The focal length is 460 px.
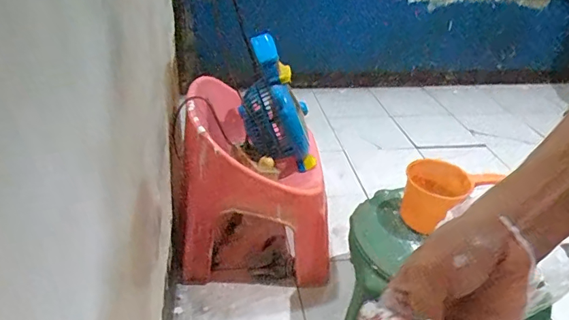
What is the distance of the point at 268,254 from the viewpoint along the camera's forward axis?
1.223 meters

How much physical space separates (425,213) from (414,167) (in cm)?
10.2

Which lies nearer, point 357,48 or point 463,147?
point 463,147

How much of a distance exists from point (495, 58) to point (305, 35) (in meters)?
0.954

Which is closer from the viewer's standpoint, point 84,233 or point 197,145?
point 84,233

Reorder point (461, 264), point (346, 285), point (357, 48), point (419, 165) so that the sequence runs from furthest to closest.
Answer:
point (357, 48) > point (346, 285) > point (419, 165) > point (461, 264)

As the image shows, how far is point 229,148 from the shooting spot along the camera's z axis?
113.7cm

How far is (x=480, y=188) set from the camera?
3.083ft

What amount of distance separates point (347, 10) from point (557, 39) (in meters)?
1.016

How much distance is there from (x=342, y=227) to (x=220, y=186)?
44.9 cm

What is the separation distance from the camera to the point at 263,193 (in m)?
1.173

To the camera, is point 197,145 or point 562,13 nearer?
point 197,145

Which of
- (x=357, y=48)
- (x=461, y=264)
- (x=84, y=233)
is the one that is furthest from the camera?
(x=357, y=48)

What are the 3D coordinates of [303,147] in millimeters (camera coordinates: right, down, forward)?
(48, -31, 1147)

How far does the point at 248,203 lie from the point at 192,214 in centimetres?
14.6

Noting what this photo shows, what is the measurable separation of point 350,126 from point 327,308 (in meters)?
0.929

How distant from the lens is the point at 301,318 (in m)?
1.086

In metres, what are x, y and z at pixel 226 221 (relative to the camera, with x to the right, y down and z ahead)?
(-0.149, 0.158, 1.176)

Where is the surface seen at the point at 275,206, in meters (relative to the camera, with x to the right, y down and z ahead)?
(-0.022, 0.121, 1.194)

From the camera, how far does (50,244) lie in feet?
2.491

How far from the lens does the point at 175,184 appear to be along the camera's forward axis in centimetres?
103.8

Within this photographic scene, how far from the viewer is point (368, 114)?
200.2 centimetres

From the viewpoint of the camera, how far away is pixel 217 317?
105.7 centimetres
